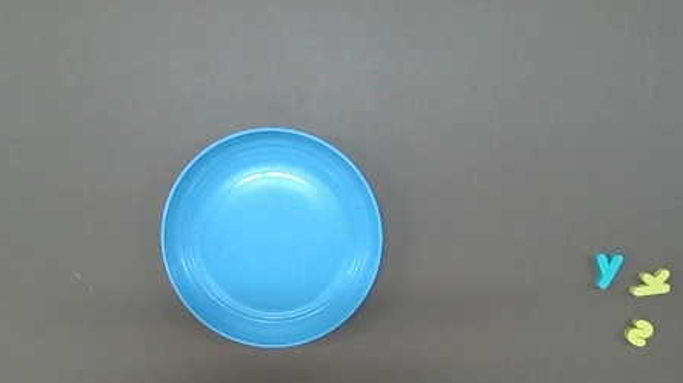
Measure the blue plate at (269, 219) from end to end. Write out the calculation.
True size ≈ 19.6 cm
Edge pixels: (162, 237), (382, 237)
Size in the image = 382 - 162 = 220 px
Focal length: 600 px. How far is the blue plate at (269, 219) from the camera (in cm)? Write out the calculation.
Depth = focal length * true size / size in the image = 600 * 19.6 / 220 = 53.5 cm
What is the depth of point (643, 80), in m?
0.53
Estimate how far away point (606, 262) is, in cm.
54.5
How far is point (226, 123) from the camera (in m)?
0.54
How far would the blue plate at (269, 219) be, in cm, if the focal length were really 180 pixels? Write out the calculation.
Depth = focal length * true size / size in the image = 180 * 19.6 / 220 = 16.0 cm
